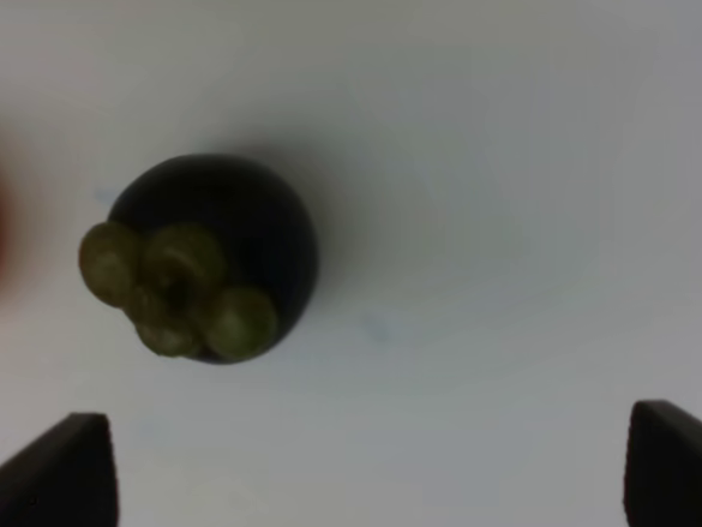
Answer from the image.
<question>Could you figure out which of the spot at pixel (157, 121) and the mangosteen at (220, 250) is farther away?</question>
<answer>spot at pixel (157, 121)</answer>
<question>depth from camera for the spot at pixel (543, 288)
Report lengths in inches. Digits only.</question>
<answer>10.0</answer>
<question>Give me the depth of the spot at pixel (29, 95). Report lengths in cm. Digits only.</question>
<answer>26.3</answer>
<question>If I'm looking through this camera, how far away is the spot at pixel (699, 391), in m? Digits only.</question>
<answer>0.252</answer>
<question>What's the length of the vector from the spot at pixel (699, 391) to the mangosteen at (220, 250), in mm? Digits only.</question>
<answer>170</answer>
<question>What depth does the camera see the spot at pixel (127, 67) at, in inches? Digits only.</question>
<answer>10.2</answer>
